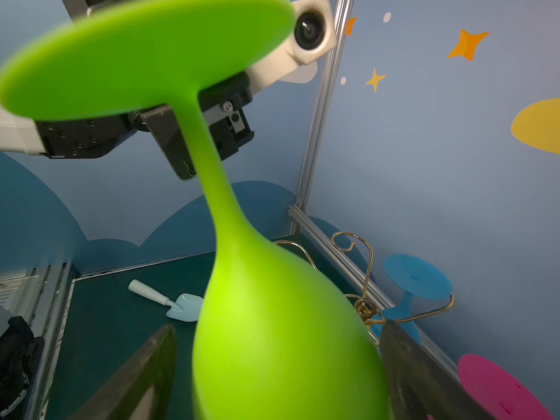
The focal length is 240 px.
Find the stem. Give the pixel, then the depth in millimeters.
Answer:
(209, 165), 80 millimeters

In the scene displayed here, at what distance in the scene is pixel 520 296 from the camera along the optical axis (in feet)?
1.453

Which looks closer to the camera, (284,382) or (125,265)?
(284,382)

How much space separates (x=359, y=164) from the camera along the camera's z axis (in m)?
0.712

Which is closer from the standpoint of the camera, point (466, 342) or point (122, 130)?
point (122, 130)

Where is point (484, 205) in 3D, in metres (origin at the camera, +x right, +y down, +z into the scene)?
(0.381, -0.009, 0.468)

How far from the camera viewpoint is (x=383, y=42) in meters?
0.602

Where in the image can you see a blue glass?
(416, 278)

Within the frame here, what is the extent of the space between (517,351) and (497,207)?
23.9cm

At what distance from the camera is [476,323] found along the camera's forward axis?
1.662 ft

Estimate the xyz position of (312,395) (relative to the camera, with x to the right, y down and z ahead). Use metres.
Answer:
(0.010, 0.052, 0.078)

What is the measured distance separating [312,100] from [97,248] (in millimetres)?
773

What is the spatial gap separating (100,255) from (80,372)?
0.324m

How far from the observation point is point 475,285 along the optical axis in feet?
1.639

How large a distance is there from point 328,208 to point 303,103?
337 millimetres

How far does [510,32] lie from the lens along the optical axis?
0.406 m

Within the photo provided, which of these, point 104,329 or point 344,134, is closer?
point 104,329

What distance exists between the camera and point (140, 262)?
30.28 inches

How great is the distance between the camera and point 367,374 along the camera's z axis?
87mm
